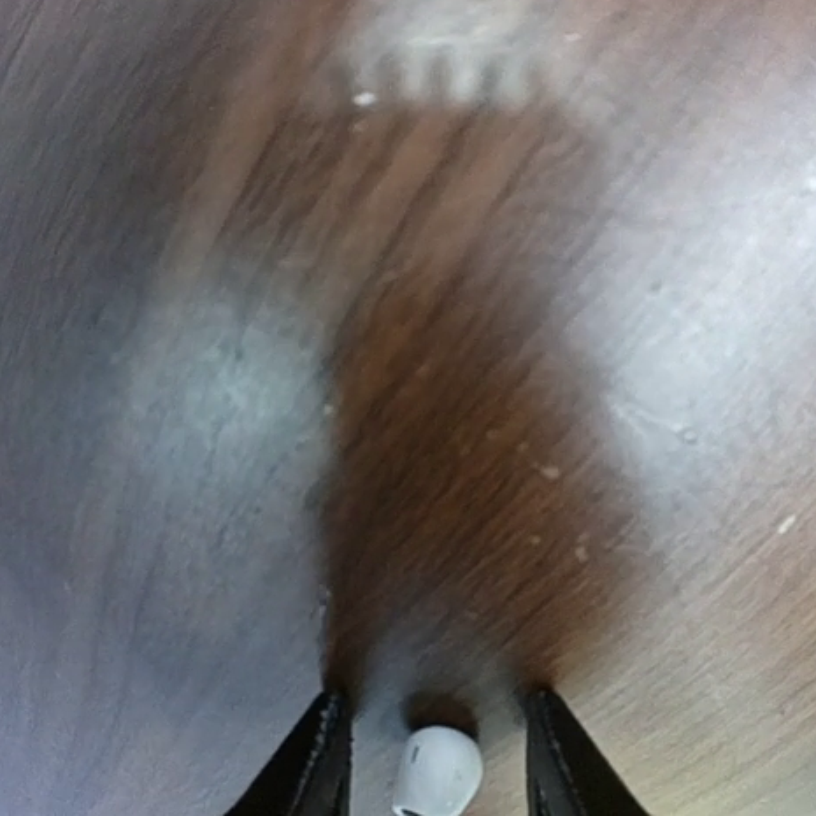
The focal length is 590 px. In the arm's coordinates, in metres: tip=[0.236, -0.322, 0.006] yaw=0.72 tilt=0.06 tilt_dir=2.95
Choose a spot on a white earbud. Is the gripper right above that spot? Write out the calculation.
White earbud: pixel (443, 767)
Going straight down, the gripper lands at: (439, 719)
Offset right in the image ≈ 0.001 m
Offset up in the image ≈ -0.003 m
Image right, in the arm's axes = (cos(yaw), sin(yaw)) = (cos(0.72), sin(0.72)) = (0.752, 0.659)
Image up, in the arm's axes = (-sin(yaw), cos(yaw)) = (-0.659, 0.752)
Move = offset right × image right + offset up × image up = 0.001 × (0.752, 0.659) + (-0.003) × (-0.659, 0.752) = (0.003, -0.002) m
Target = tip + move = (0.236, -0.322) + (0.003, -0.002) = (0.239, -0.324) m
Length of the move = √(0.003² + (-0.002)²) = 0.004 m
Lined up (within 0.02 m)? 0.004 < 0.02, so yes
